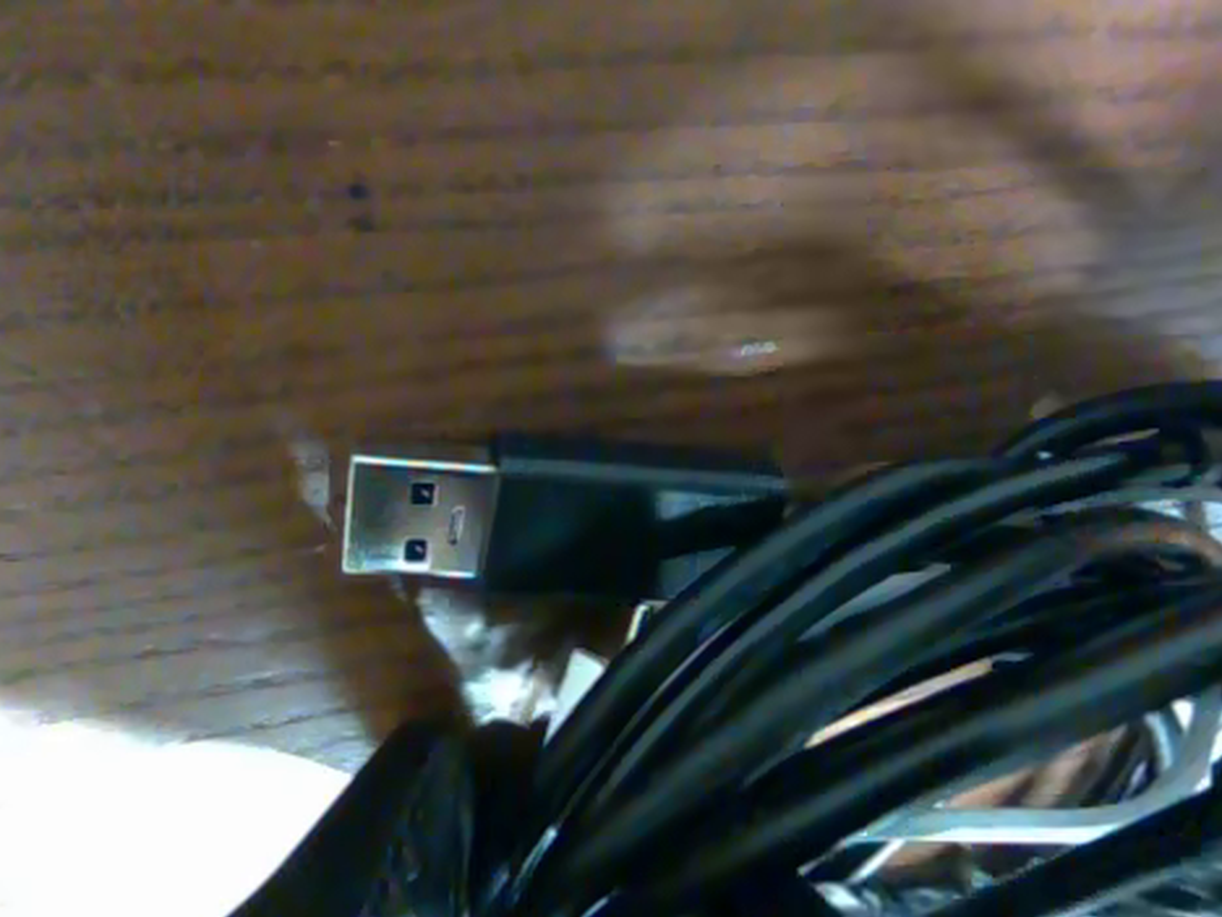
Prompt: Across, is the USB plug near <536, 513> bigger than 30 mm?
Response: nope

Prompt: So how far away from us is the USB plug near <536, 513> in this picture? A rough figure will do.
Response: I'd estimate 0.08 m.

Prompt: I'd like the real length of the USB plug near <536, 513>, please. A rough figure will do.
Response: That's around 0.04 m.

